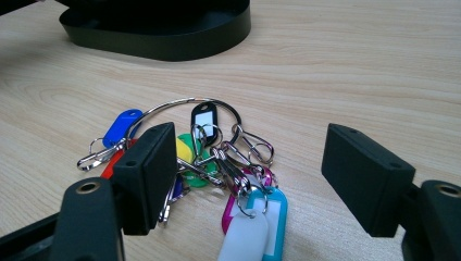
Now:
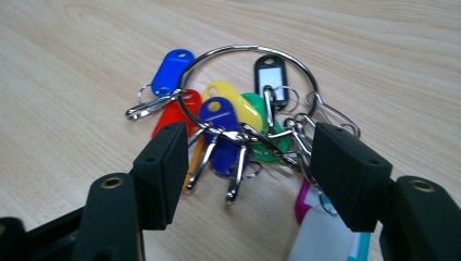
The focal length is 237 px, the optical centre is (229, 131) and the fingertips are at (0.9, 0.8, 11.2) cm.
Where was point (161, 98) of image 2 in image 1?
[110, 148]
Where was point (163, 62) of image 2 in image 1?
[116, 120]
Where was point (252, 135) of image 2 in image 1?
[181, 165]
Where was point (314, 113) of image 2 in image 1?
[237, 140]
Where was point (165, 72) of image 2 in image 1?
[117, 128]
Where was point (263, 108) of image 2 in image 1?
[193, 143]
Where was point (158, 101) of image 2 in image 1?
[107, 152]
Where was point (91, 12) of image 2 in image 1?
[62, 93]
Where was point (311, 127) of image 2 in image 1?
[233, 151]
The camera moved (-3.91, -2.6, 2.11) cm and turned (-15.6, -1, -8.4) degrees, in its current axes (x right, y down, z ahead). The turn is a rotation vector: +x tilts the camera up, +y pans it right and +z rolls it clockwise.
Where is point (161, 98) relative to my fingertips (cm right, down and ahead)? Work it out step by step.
In image 1: (110, 148)
Lens distortion: small
With the camera's turn undone = (110, 148) rotated by (15.6, 1, 8.4) degrees = (115, 65)
Shift in x = 115 - 161 = -46 px
Pixels from centre = 115 - 229 = -114 px
Depth = (focal length · move right - pixels from centre · move ahead) / shift = (237 · (-3.91) - (-114) · 2.11) / (-46) = (-926.67 - (-240.54)) / (-46) = -686.13 / (-46) = 14.9 cm
Right of the camera = (x - centre x) · depth / focal length = (161 - 229) · 14.9 / 237 = -4.3 cm
Down from the camera = (y - centre y) · depth / focal length = (98 - 131) · 14.9 / 237 = -2.1 cm
From the fingertips = (right, down, depth) - fingertips = (-4.3, -2.1, 14.9) - (0.9, 0.8, 11.2) = (-5.2, -2.9, 3.7) cm
Between the fingers? no
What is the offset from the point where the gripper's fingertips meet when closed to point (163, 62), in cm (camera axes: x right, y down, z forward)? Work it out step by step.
In image 1: (116, 120)
Lens distortion: small
With the camera's turn undone = (116, 120) rotated by (15.6, 1, 8.4) degrees = (122, 36)
Shift in x = 122 - 163 = -41 px
Pixels from centre = 122 - 229 = -107 px
Depth = (focal length · move right - pixels from centre · move ahead) / shift = (237 · (-3.91) - (-107) · 2.11) / (-41) = (-926.67 - (-225.77)) / (-41) = -700.9 / (-41) = 17.1 cm
Right of the camera = (x - centre x) · depth / focal length = (163 - 229) · 17.1 / 237 = -4.8 cm
Down from the camera = (y - centre y) · depth / focal length = (62 - 131) · 17.1 / 237 = -5.0 cm
From the fingertips = (right, down, depth) - fingertips = (-4.8, -5.0, 17.1) - (0.9, 0.8, 11.2) = (-5.7, -5.8, 5.9) cm
Between the fingers? no
